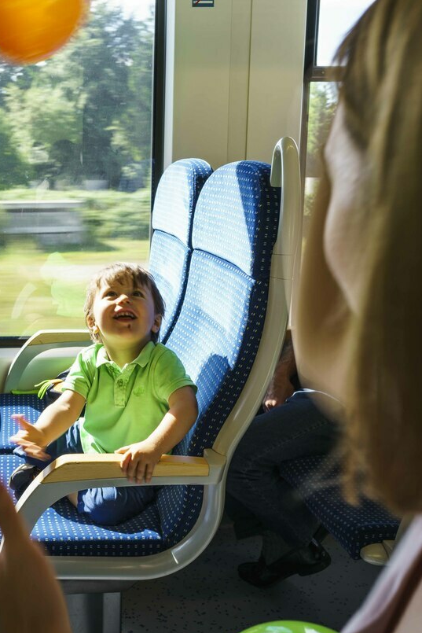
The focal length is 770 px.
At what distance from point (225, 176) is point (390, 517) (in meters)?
1.04

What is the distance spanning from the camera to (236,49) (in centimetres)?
313

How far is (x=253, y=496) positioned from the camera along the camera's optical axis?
2624 millimetres

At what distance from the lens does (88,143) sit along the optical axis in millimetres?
3304

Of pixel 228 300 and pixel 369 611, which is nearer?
pixel 369 611

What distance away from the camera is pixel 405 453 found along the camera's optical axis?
485 mm

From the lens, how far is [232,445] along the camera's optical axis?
1989 millimetres

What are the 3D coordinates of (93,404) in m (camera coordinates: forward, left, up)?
(2.32, 0.35, -0.26)

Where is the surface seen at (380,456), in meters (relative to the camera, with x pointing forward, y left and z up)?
(0.51, -0.11, -0.09)

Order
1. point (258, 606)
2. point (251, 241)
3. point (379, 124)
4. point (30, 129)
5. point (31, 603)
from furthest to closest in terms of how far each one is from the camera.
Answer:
point (30, 129)
point (258, 606)
point (251, 241)
point (31, 603)
point (379, 124)

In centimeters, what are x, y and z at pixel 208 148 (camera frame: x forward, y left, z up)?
(321, 1, 71)

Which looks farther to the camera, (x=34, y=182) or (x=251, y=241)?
(x=34, y=182)

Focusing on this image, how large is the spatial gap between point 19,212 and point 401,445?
3030 millimetres

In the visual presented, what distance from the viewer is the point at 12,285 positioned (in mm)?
3372

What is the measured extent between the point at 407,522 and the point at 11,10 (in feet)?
7.98

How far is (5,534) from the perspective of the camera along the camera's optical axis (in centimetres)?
87

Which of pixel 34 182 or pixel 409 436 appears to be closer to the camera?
pixel 409 436

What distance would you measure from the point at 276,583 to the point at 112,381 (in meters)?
1.08

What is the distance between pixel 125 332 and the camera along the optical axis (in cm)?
233

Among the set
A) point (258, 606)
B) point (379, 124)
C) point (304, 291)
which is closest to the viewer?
point (379, 124)

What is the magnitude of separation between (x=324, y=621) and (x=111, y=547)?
103 cm

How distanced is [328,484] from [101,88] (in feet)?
6.44

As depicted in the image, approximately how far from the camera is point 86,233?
11.1ft
